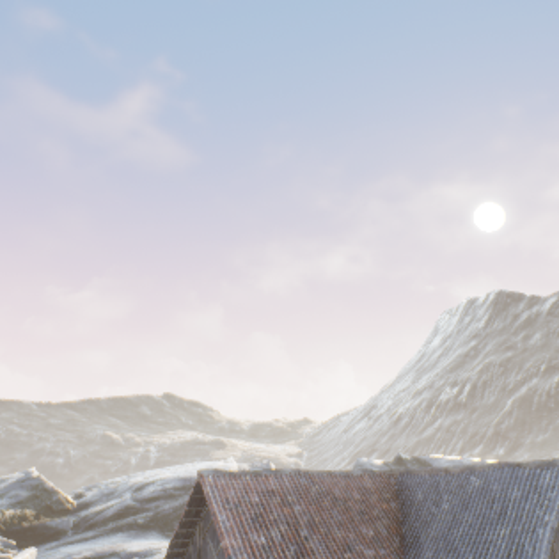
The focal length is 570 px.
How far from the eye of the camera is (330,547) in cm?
1708

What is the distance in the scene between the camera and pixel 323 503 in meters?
18.7

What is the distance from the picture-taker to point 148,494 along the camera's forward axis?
1339 inches

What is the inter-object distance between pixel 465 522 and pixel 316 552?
448 cm

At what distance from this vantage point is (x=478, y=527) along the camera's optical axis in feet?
53.9

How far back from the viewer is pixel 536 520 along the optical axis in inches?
596

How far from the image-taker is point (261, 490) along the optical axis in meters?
18.2

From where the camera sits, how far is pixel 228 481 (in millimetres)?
17933

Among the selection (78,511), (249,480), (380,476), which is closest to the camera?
(249,480)

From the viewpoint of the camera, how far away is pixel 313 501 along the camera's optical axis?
18.6 meters

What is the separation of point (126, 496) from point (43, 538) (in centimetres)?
497

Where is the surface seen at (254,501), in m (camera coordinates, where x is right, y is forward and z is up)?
(-0.69, 17.69, -6.78)

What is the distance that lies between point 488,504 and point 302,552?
562 cm

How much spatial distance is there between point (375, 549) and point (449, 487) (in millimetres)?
3192

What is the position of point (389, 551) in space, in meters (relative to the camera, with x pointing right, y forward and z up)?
(3.45, 17.85, -8.42)

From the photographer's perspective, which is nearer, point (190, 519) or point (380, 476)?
point (190, 519)

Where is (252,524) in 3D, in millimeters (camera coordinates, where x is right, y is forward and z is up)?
(-706, 16815, -7097)

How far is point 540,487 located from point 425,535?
4.03 meters

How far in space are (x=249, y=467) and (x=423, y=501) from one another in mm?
21223

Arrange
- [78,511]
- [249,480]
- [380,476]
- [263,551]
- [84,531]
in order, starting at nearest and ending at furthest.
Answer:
1. [263,551]
2. [249,480]
3. [380,476]
4. [84,531]
5. [78,511]

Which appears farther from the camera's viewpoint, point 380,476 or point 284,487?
point 380,476

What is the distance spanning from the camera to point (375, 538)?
18.0 meters
